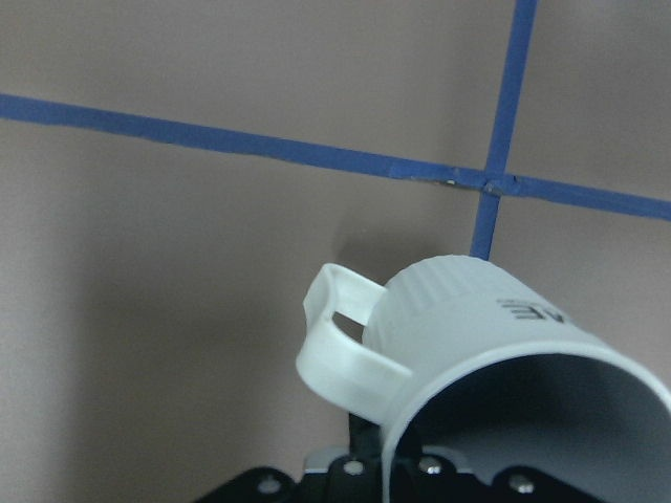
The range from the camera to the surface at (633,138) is 240 mm.
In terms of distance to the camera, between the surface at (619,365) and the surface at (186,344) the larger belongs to the surface at (186,344).
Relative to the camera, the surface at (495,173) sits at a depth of 232 mm.
